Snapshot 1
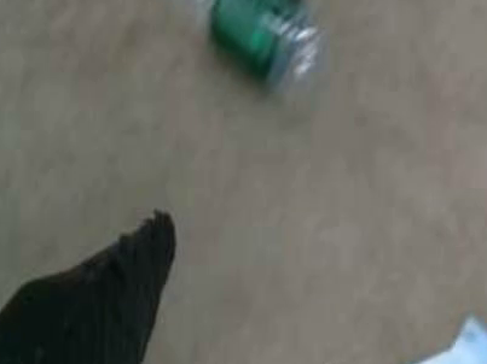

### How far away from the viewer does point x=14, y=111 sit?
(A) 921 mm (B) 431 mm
B

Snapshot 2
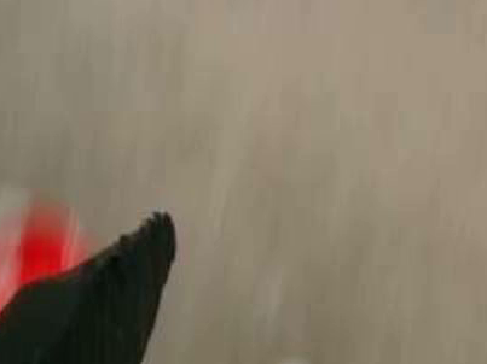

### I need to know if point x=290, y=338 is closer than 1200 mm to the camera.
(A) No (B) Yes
B

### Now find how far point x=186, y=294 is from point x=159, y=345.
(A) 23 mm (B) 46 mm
B

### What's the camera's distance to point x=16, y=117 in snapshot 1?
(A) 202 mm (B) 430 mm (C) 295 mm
B

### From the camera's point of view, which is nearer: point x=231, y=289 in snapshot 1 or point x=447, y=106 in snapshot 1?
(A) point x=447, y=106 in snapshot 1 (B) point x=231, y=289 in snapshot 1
B

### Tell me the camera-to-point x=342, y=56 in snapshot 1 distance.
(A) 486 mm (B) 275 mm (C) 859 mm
A

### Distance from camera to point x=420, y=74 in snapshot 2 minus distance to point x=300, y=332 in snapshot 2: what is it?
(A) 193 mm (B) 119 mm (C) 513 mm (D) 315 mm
A

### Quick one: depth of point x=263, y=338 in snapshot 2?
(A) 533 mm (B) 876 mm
A

